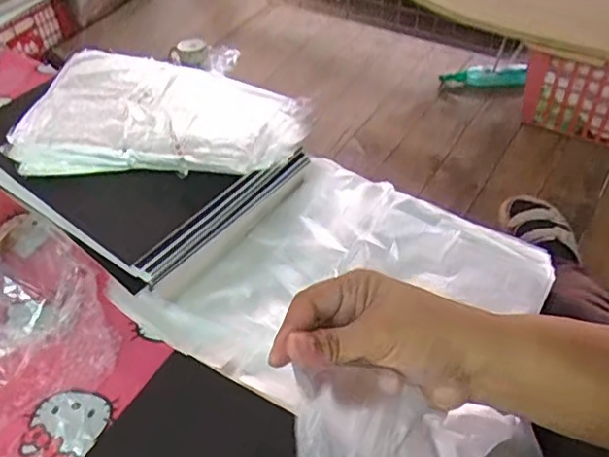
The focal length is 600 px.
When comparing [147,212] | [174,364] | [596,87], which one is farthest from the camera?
[596,87]

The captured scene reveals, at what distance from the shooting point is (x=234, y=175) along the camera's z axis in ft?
2.257

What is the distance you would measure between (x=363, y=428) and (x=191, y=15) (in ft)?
4.956

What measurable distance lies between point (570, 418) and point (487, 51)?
1349 mm

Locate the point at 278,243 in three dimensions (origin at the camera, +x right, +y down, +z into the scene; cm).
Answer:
(-3.1, 1.8, 71.0)

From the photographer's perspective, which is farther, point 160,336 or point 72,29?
point 72,29

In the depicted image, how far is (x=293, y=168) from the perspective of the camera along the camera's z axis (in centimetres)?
74.1

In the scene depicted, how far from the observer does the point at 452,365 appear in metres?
0.342

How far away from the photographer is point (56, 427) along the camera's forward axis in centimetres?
58.8

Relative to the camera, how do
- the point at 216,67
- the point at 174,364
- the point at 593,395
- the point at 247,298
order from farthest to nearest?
the point at 216,67 → the point at 247,298 → the point at 174,364 → the point at 593,395

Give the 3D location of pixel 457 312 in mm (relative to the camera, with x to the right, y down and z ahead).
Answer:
(90, 49, 353)

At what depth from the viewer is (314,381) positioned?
0.321 metres

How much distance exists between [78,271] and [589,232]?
3.122ft

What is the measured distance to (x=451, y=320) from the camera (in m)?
0.348

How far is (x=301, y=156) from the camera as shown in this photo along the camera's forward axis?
74.5 cm

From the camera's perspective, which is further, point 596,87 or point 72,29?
point 72,29

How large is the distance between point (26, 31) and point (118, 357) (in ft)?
3.623

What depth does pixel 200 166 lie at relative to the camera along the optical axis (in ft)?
2.273

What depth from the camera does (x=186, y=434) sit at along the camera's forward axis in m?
0.546

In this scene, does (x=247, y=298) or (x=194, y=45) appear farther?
(x=194, y=45)

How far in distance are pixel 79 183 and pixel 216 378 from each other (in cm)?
31.6

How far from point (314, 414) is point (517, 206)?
88.3 cm

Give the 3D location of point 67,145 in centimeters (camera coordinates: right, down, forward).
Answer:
(-28.9, -10.1, 73.0)
